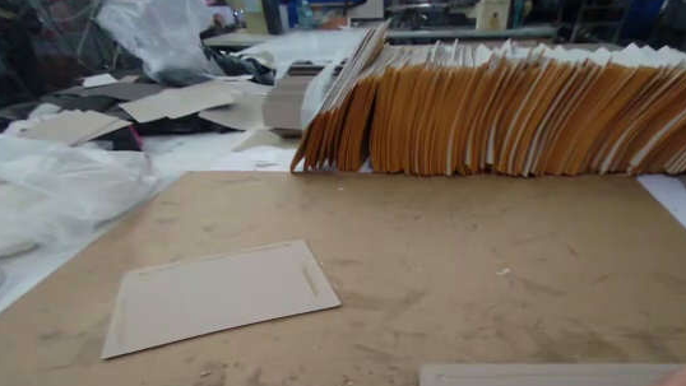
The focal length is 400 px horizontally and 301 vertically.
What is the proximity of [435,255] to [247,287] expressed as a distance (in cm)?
21.4

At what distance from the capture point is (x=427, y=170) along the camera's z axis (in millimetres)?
677

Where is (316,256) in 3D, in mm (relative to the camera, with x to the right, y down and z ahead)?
(-31, 99, 469)

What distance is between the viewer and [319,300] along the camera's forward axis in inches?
15.20

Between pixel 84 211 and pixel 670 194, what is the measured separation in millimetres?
789

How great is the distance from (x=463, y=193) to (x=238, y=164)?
42.1 cm

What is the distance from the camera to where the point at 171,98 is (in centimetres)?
112.2

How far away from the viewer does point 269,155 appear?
0.837 metres

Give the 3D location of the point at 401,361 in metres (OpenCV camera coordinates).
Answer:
(0.048, 0.186, 0.299)

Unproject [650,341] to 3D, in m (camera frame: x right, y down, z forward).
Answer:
(0.266, 0.163, 0.288)

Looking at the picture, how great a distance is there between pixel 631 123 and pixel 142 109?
99.9 centimetres

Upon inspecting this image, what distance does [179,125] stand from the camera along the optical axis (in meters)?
1.038

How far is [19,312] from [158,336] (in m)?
0.183

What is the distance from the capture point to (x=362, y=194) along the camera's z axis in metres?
0.640

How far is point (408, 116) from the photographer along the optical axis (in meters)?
0.630

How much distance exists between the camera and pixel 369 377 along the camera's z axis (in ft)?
0.937

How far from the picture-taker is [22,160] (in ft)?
1.839
